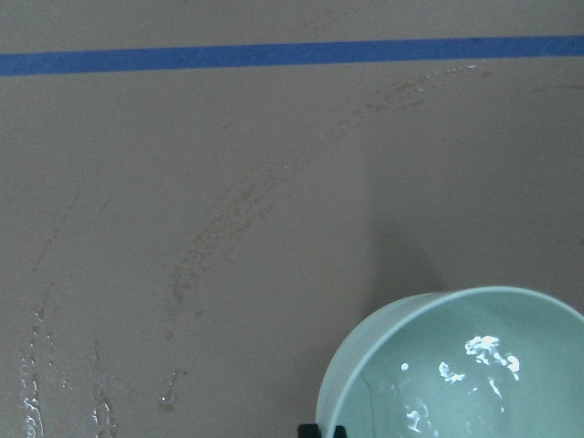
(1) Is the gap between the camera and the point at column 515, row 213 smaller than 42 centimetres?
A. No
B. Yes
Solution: B.
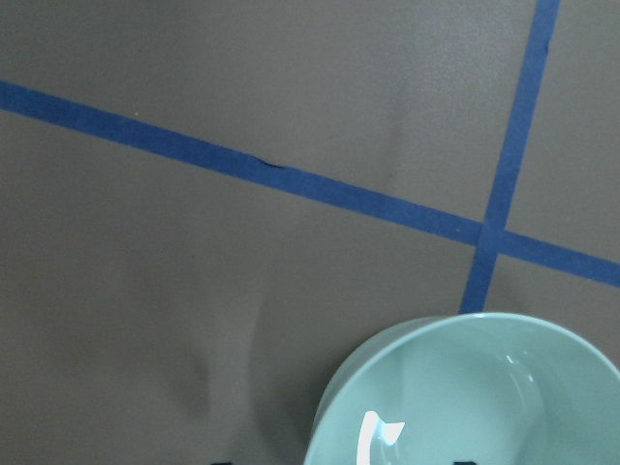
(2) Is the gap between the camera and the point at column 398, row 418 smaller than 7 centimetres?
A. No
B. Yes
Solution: A.
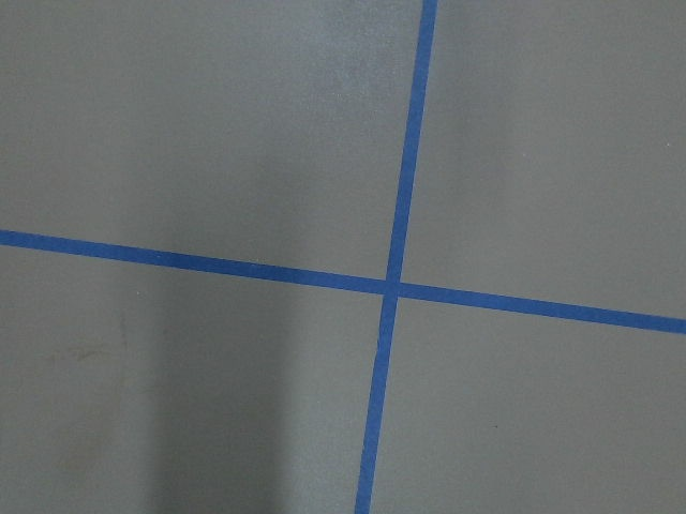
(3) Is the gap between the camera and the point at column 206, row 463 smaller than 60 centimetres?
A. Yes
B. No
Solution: A.
